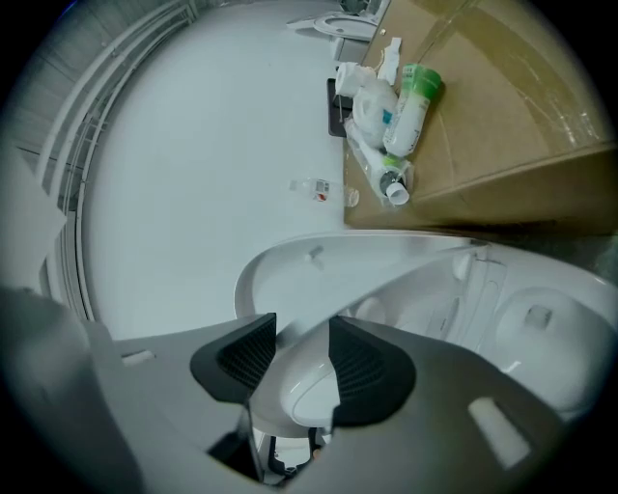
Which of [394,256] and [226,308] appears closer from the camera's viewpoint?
[394,256]

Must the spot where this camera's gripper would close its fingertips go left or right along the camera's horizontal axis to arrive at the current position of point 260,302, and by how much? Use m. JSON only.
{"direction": "left", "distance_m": 0.103}

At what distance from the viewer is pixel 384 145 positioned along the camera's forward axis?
218mm

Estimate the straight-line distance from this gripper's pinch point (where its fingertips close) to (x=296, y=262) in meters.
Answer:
0.189

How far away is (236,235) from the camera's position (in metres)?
0.518

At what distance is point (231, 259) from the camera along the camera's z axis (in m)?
0.521

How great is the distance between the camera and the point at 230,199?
0.508 meters

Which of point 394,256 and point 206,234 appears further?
point 206,234

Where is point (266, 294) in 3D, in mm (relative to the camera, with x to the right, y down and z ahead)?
(-91, 114, 317)

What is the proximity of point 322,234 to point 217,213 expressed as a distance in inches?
18.04

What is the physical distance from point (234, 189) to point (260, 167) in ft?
0.433

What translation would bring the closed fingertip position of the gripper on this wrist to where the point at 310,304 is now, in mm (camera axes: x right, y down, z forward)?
(15, 79, 203)

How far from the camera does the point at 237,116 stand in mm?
485

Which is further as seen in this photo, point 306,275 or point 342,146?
point 342,146

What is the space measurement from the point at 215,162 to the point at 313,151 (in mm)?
400

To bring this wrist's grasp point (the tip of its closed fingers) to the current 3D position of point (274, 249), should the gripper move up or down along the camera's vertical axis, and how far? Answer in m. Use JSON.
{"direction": "up", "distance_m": 0.044}

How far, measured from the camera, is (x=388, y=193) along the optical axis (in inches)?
8.41

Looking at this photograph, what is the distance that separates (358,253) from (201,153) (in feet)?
2.356

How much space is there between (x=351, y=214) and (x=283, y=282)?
318 mm

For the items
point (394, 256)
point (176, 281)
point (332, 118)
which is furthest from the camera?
point (176, 281)

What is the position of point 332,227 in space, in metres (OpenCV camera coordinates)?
(0.098, -0.067, 0.549)

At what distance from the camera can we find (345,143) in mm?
498

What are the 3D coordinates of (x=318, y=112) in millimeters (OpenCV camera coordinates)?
(50, -585, 512)

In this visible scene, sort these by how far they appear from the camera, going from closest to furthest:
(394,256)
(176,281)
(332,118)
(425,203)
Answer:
(425,203) < (394,256) < (332,118) < (176,281)

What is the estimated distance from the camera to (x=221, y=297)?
0.524 meters

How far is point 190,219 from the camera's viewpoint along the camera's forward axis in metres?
0.497

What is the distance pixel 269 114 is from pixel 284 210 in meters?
0.449
